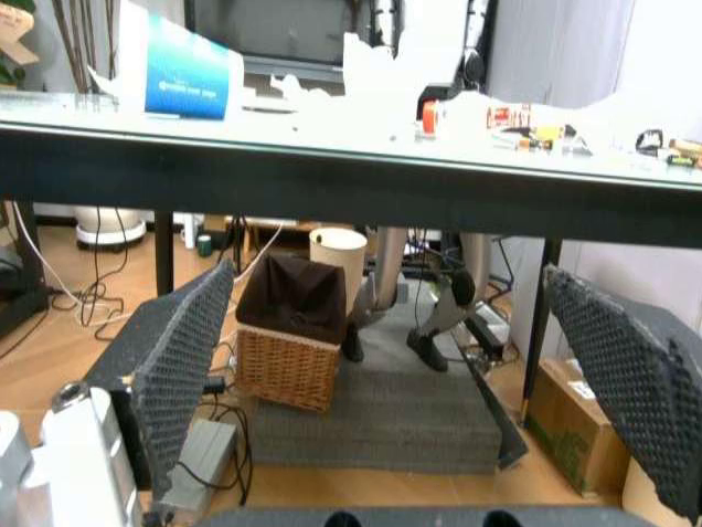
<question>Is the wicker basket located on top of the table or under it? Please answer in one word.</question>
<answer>Under</answer>
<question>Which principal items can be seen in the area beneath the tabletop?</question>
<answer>Woven basket, cardboard box, cables, robotic legs, grey platform</answer>
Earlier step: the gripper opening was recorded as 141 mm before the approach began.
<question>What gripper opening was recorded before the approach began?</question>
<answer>The recorded gripper opening was 141 mm.</answer>
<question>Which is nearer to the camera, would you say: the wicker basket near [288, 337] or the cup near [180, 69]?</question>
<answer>That's the cup.</answer>
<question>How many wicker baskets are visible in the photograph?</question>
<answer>One wicker basket</answer>
